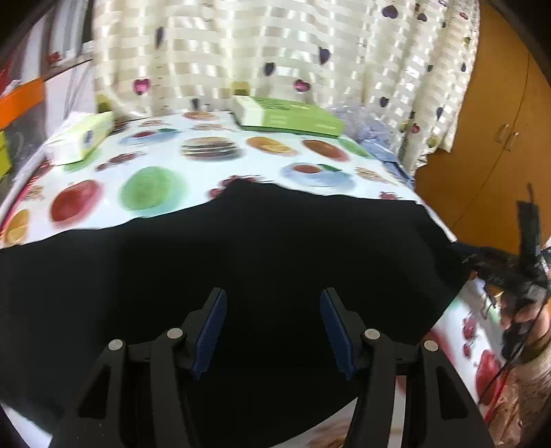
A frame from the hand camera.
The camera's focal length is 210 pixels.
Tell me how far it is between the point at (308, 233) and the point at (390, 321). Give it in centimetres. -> Roughly 11.5 cm.
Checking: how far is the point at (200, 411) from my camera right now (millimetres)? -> Roughly 90 mm.
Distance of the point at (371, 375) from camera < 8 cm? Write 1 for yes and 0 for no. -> 1
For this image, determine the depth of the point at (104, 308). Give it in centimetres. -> Roughly 11.1 cm.
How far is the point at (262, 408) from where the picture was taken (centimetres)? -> Roughly 9.9 cm.
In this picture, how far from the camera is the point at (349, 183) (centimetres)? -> Roughly 30.7 cm.
